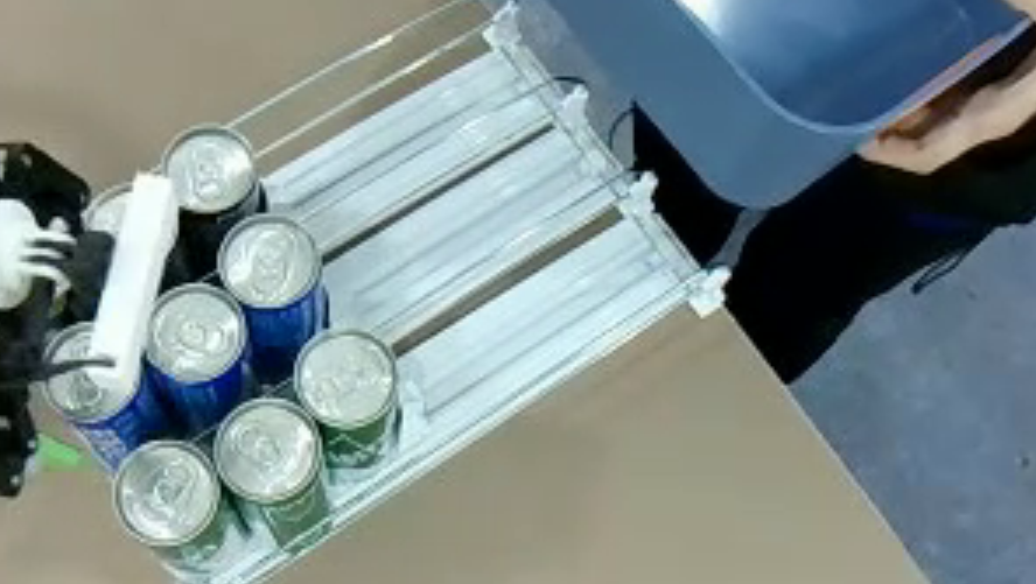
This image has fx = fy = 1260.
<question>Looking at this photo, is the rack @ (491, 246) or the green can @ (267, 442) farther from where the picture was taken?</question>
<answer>the rack</answer>
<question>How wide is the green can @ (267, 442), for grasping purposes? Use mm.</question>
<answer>about 48 millimeters</answer>
